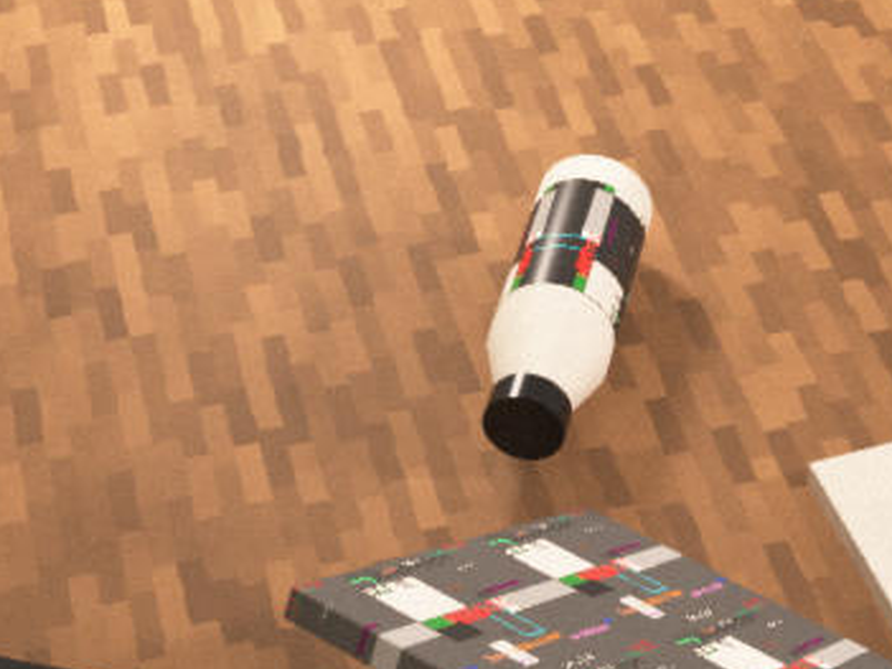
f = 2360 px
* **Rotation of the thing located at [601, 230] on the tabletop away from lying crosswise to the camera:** 76°
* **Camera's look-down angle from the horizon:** 40°
